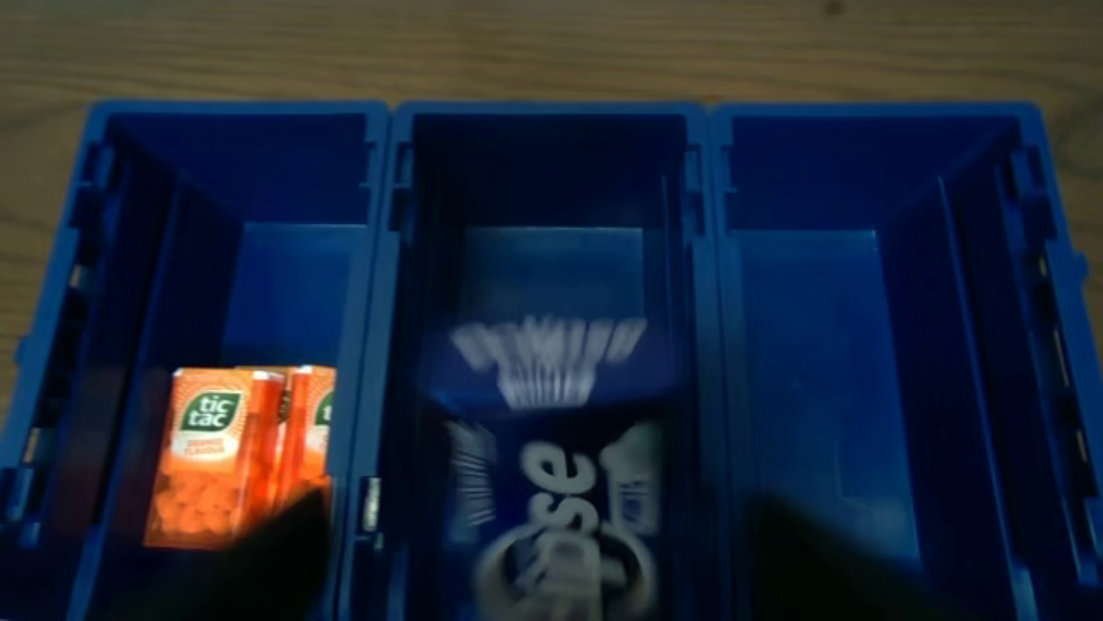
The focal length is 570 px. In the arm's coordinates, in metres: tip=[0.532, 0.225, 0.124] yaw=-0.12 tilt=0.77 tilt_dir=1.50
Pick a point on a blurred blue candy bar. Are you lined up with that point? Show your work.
Blurred blue candy bar: pixel (552, 501)
Spot straight below the gripper: (561, 482)
Gap right in the picture ≈ -0.003 m
Gap up in the picture ≈ -0.005 m
Picture right, in the arm's axes = (cos(yaw), sin(yaw)) = (cos(-0.12), sin(-0.12)) = (0.993, -0.120)
Picture up, in the arm's axes = (-sin(yaw), cos(yaw)) = (0.120, 0.993)
Move = gap right * picture right + gap up * picture up = -0.003 * (0.993, -0.120) + (-0.005) * (0.120, 0.993) = (-0.004, -0.005) m
Goal = tip + move = (0.532, 0.225) + (-0.004, -0.005) = (0.528, 0.220) m
Distance to move = sqrt((-0.004)^2 + (-0.005)^2) = 0.006 m
Lined up (within 0.02 m)? 0.006 < 0.02, so yes
